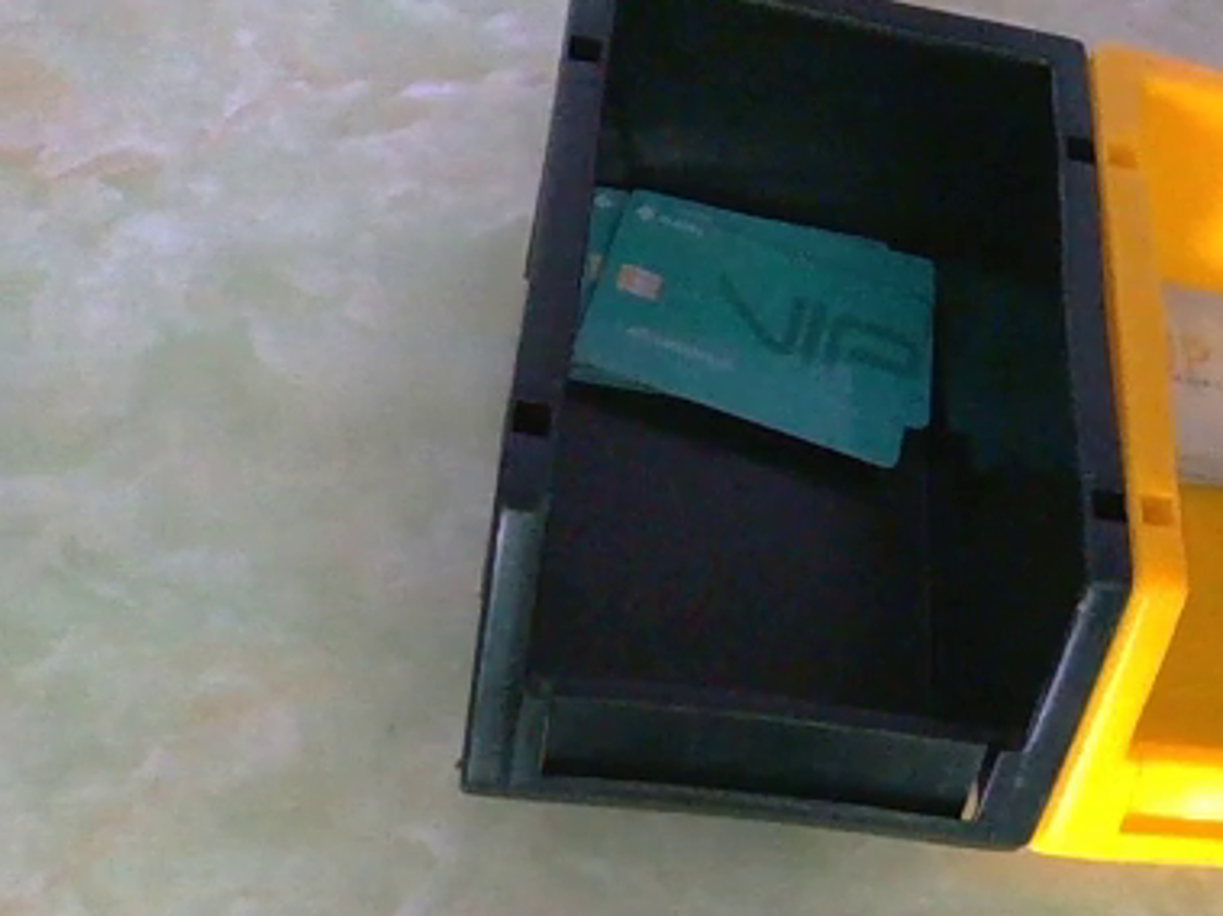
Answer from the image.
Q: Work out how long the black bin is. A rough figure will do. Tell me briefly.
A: Probably 0.18 m.
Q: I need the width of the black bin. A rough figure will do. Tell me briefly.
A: Approximately 0.12 m.
